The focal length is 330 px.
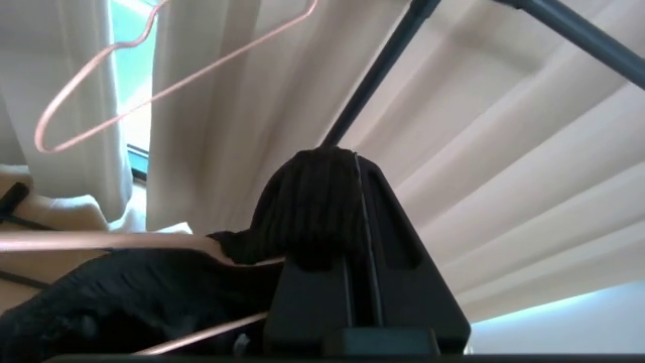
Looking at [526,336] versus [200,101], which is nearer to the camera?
[200,101]

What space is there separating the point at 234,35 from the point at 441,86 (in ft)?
1.278

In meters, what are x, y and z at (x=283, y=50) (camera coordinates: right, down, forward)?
(-0.066, -0.235, 0.590)

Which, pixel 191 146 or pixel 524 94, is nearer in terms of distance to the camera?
pixel 524 94

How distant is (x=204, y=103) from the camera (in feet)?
2.349

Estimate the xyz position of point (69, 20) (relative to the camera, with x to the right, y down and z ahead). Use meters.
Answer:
(-0.435, -0.277, 0.558)

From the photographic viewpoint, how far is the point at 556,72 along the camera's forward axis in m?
0.544

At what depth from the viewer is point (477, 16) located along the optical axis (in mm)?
485

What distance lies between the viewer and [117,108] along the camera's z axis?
2.406 feet

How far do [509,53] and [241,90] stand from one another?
50.4cm

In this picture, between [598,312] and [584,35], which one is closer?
[584,35]

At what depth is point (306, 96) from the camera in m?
0.663

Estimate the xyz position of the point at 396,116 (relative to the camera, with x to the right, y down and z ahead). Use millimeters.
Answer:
(162, -135, 689)

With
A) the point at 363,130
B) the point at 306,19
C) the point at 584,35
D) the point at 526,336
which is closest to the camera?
the point at 584,35

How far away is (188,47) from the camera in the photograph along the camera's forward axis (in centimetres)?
60.4

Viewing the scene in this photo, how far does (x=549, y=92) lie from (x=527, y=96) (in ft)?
0.116

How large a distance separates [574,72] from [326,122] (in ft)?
1.500

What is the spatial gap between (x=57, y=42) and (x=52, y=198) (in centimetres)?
66.5

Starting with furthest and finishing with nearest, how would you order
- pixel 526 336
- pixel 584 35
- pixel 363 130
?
pixel 526 336 > pixel 363 130 > pixel 584 35

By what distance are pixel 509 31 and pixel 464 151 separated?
11.64 inches

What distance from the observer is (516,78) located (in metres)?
0.565

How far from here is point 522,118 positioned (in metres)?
0.637

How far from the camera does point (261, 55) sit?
1.997ft
